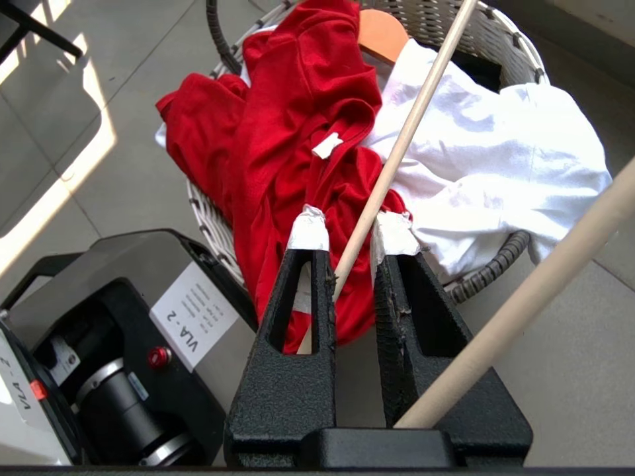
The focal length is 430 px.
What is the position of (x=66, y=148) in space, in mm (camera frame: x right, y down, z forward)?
(-624, -223, 1062)

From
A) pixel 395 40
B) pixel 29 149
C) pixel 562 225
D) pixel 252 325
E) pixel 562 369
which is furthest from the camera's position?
pixel 29 149

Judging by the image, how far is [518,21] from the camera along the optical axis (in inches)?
29.04

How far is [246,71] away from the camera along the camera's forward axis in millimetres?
480

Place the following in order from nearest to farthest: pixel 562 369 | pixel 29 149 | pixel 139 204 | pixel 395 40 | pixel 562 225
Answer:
1. pixel 562 225
2. pixel 395 40
3. pixel 562 369
4. pixel 139 204
5. pixel 29 149

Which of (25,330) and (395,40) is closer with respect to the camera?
(395,40)

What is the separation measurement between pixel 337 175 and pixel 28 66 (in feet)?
4.072

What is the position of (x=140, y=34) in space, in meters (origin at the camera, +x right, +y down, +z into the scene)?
(-0.434, -0.499, 1.050)

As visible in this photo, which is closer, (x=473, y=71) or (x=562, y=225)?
(x=562, y=225)

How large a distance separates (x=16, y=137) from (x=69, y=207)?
31.2cm

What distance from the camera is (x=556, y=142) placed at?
1.086ft

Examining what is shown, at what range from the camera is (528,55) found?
370 millimetres

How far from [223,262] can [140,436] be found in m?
0.333

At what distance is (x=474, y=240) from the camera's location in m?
0.328

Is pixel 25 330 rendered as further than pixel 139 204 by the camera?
No

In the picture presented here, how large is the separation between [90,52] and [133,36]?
0.137 m

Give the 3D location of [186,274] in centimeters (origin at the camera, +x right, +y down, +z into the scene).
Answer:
(-16.9, 4.7, 55.7)

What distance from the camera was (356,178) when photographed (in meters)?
0.337

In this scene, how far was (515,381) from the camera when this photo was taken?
63.4 centimetres

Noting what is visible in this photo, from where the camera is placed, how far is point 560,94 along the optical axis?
34.6 cm

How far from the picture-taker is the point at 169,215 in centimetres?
91.2

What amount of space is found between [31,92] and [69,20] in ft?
0.724

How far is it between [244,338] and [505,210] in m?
0.326
